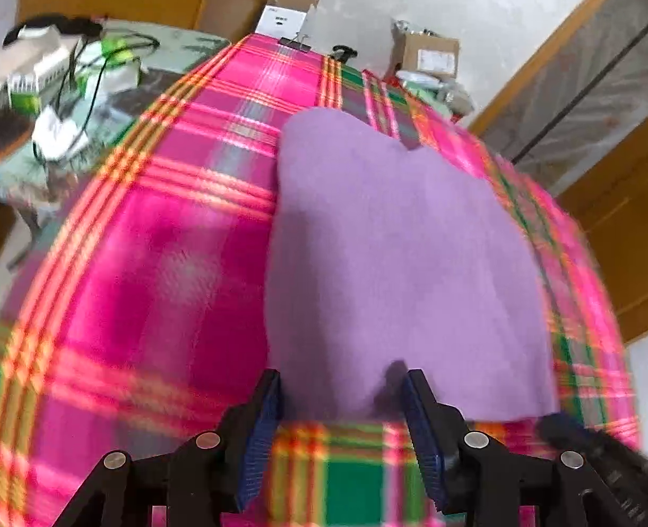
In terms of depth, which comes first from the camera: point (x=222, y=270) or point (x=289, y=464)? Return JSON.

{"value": "point (x=289, y=464)"}

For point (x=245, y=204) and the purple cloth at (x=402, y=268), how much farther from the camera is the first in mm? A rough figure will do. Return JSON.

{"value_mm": 51}

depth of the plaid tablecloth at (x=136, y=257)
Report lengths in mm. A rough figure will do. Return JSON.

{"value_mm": 160}

